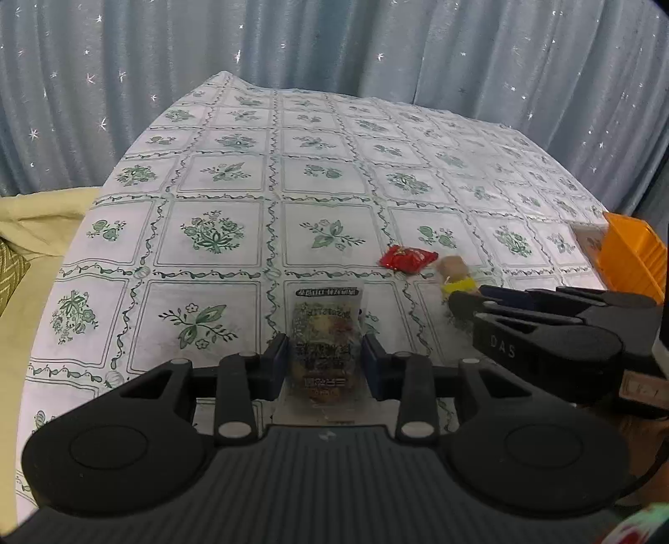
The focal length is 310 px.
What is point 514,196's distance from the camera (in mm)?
374

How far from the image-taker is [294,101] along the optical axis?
0.499 meters

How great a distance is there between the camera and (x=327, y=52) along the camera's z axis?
1.912 feet

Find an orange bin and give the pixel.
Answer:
[633,255]

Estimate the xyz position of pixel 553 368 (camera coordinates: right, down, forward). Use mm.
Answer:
(97, 44, 102)

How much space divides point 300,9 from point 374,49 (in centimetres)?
17.6

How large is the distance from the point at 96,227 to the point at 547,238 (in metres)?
0.494

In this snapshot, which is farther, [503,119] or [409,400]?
[503,119]

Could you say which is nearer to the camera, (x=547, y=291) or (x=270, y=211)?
(x=547, y=291)

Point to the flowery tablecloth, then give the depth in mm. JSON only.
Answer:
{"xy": [218, 234], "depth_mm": 242}

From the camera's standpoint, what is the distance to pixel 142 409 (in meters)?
0.060

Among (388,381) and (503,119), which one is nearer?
(388,381)

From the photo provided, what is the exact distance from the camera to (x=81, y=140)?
0.552 metres

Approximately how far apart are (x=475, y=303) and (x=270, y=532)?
0.189m

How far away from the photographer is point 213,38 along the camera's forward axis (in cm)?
47.9

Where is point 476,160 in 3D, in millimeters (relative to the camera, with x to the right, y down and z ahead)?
(238, -166, 435)

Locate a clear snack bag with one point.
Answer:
(325, 341)

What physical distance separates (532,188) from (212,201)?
457mm

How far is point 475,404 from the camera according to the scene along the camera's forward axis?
0.220 feet

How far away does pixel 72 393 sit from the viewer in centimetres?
13.3
